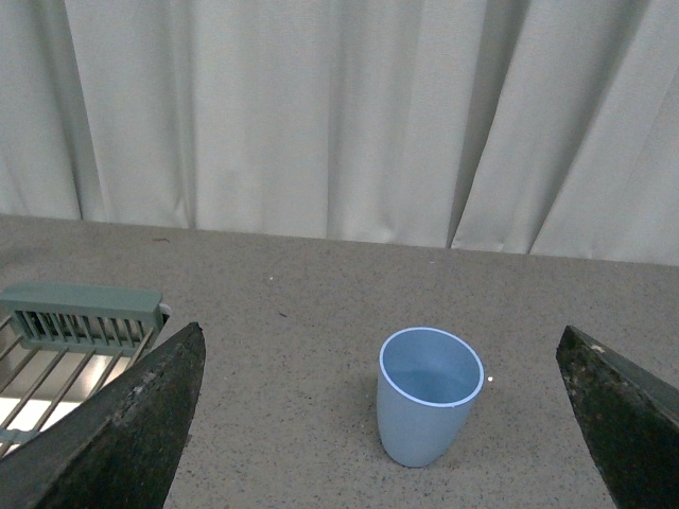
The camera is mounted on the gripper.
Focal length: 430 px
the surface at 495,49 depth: 51.8 cm.
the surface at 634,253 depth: 66.6 cm.
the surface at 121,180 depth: 62.6 cm.
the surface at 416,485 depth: 35.2 cm.
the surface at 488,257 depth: 65.7 cm.
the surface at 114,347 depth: 48.9 cm.
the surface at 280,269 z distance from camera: 59.2 cm.
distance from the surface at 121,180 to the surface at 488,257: 56.8 cm.
